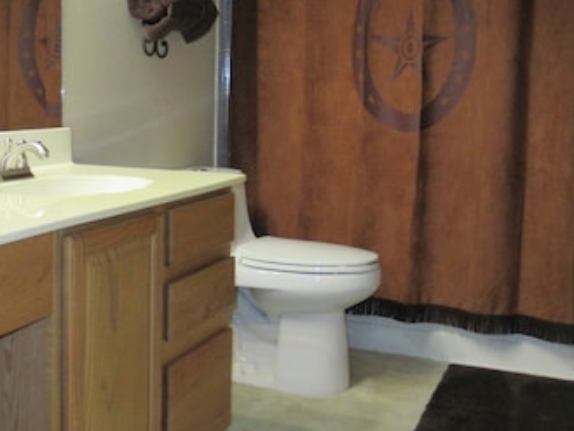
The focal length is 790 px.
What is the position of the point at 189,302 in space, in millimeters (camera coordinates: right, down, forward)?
(-232, 205, 1867)

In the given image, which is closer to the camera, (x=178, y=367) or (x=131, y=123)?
(x=178, y=367)

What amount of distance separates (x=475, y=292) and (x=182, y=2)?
143 centimetres

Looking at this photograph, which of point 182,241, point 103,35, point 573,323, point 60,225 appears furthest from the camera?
point 573,323

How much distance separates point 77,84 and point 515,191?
1.52 metres

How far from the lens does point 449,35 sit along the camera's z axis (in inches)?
109

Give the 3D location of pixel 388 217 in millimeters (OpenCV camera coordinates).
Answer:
(363, 4, 2884)

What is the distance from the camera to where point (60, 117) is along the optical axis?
2.17 meters

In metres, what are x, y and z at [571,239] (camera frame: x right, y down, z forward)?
(0.94, 0.08, 2.71)

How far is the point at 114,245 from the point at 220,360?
0.63 m

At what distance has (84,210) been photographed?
1470mm

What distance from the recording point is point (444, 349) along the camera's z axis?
3.06m

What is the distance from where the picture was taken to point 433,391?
276 cm

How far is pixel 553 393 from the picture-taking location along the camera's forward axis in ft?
9.07

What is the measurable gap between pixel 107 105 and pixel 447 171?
1224 mm

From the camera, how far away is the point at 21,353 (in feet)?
4.73

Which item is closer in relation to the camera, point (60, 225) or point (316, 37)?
point (60, 225)

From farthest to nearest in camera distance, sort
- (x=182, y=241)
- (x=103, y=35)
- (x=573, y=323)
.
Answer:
(x=573, y=323) → (x=103, y=35) → (x=182, y=241)

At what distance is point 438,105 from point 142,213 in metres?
1.49

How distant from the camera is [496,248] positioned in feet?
9.18

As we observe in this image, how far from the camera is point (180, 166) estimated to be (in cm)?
281

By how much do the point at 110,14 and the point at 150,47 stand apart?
25cm

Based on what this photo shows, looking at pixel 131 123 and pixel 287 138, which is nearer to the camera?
pixel 131 123
